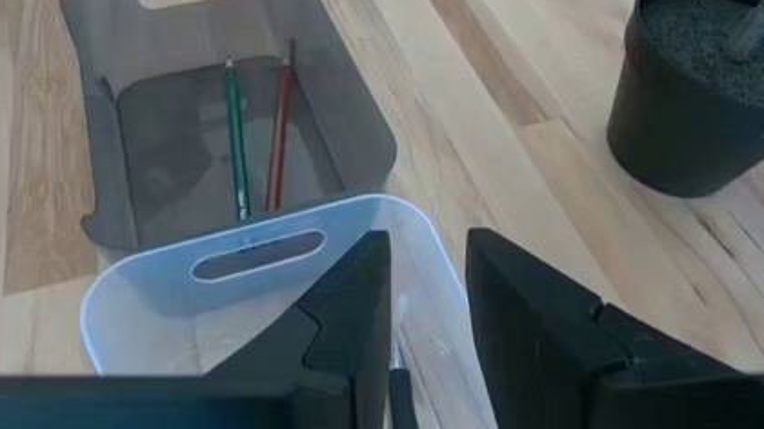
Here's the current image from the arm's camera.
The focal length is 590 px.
How far from the tips of my gripper is the grey bin near <150, 51>? Report lengths in millimetres. Roughly is fine. Reply in plain English.

Roughly 331 mm.

Would you say the thin green pencil near <231, 71> is less than 700 mm from the gripper's fingertips?

Yes.

Looking at the image, does the thin stick near <744, 39> sit to the right of the end effector?

Yes.

How much farther forward along the gripper's axis is the thin stick near <744, 39> than the fingertips? Report lengths in millimetres. Roughly is fine. Reply in plain English.

Around 223 mm forward.

